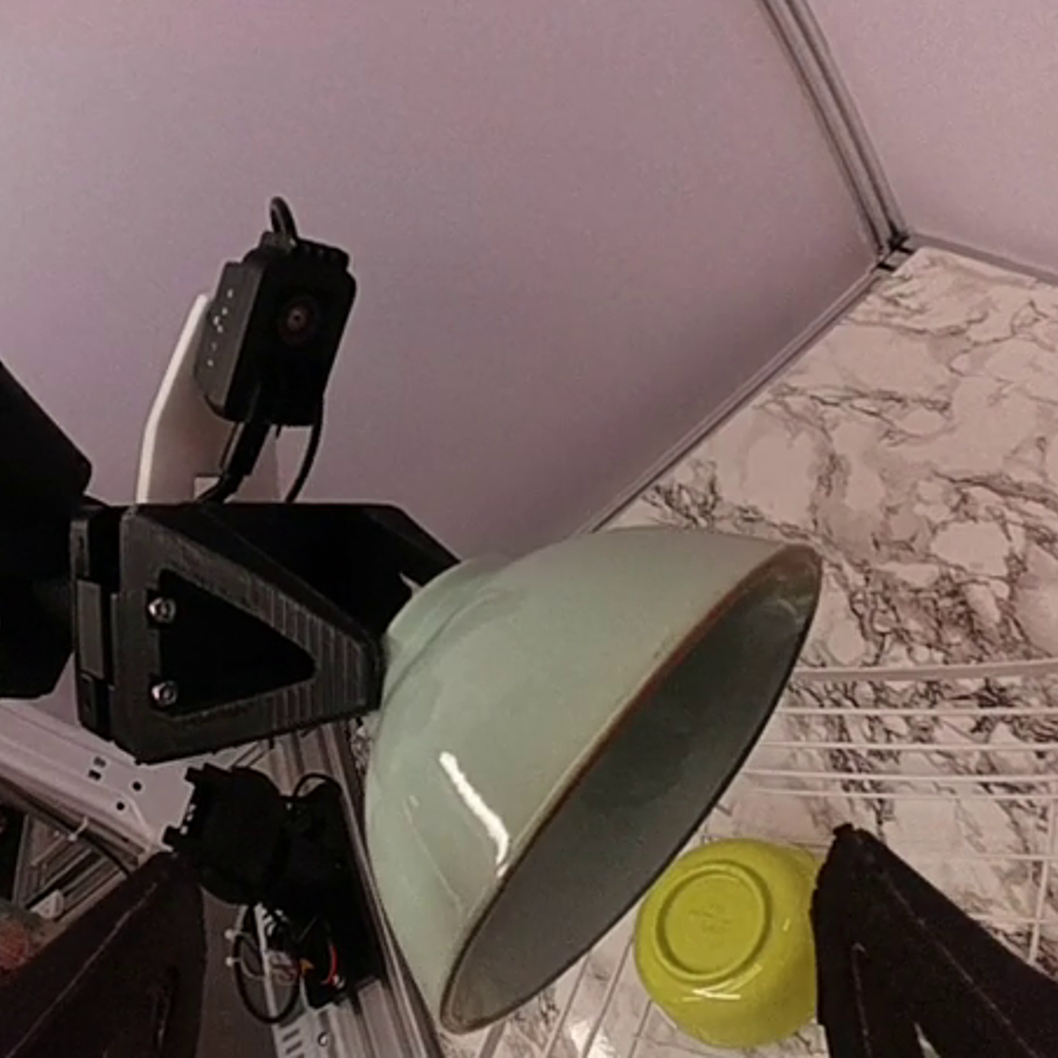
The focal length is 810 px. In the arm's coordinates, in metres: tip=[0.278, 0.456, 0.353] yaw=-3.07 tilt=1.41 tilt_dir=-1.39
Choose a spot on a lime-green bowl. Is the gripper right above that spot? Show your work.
Lime-green bowl: at (726, 958)
Spot straight below the gripper: (508, 903)
Gap right in the image ≈ -0.055 m, ignoring height (the point only appears right of the landing spot because of the viewpoint)
Gap up in the image ≈ 0.078 m, ignoring height (the point only appears below the landing spot because of the viewpoint)
Image right, in the arm's axes = (cos(yaw), sin(yaw)) = (cos(-3.07), sin(-3.07)) = (-0.997, -0.072)
Image up, in the arm's axes = (-sin(yaw), cos(yaw)) = (0.072, -0.997)
Move = gap right × image right + gap up × image up = -0.055 × (-0.997, -0.072) + 0.078 × (0.072, -0.997) = (0.060, -0.074) m
Goal = tip + move = (0.278, 0.456) + (0.060, -0.074) = (0.338, 0.382) m
Length of the move = √(0.060² + (-0.074)²) = 0.095 m
Lined up (within 0.02 m)? 0.095 ≥ 0.02, so no
